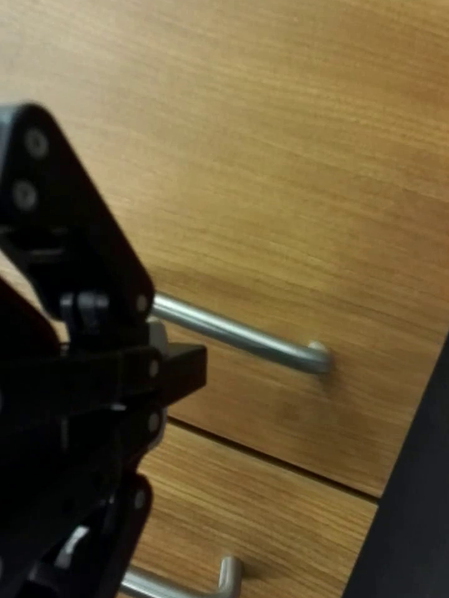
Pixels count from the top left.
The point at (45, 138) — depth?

Maybe 3.3 inches.

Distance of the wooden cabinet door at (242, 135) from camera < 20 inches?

yep

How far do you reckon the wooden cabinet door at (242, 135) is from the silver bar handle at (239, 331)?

Roughly 3.4 inches in a straight line.

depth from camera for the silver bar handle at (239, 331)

Close to 6.8 inches.

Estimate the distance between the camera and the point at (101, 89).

7.8 inches, roughly.

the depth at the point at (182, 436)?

Roughly 8.2 inches from the viewpoint.

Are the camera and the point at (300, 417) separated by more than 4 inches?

yep

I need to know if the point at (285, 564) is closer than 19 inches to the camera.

yep

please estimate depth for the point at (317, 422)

It's roughly 8.1 inches from the lens.

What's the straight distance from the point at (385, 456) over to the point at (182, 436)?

The distance is about 3.6 inches.

